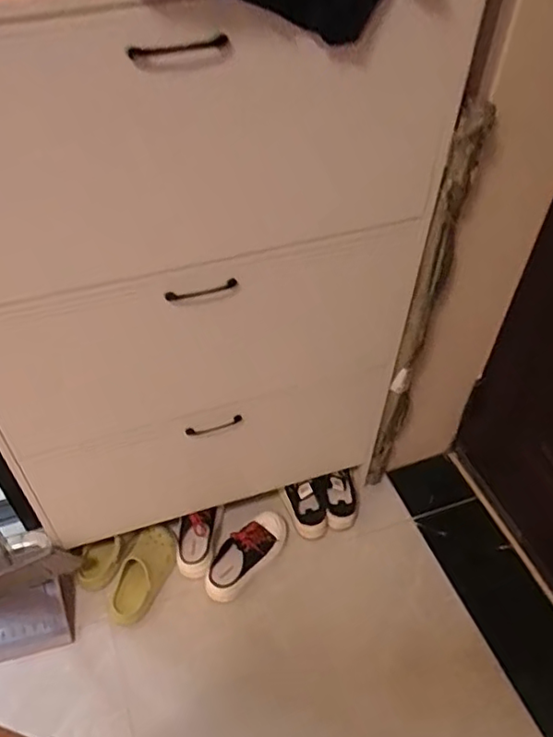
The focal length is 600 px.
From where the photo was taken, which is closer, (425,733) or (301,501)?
(425,733)

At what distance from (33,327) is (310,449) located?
2.182ft

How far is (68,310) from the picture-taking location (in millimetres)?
903

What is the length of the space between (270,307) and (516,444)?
2.498 feet

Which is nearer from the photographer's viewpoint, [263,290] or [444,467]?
[263,290]

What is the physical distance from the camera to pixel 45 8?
2.138 ft

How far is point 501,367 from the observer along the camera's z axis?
4.580 feet

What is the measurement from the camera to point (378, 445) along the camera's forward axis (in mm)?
1451

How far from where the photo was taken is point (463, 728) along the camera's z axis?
3.861 feet

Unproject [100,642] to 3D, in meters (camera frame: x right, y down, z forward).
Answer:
(-0.392, 0.610, 1.255)

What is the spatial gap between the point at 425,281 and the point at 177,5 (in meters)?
0.59

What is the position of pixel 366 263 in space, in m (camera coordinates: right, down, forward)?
(0.147, -0.169, 1.020)

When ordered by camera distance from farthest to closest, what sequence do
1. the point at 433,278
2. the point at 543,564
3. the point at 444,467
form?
1. the point at 444,467
2. the point at 543,564
3. the point at 433,278

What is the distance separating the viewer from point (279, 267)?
97.5cm

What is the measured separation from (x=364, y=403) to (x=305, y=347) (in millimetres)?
244

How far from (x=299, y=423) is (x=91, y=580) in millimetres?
620

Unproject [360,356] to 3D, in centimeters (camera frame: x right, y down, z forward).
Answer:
(15.9, -1.9, 116.9)

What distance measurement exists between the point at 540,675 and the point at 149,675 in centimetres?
89.7

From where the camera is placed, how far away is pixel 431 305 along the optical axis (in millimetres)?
1152

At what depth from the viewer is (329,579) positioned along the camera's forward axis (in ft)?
4.58

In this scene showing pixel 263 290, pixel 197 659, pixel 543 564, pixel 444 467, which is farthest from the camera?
pixel 444 467

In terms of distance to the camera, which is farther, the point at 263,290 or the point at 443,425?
the point at 443,425

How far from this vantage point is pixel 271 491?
1.47m
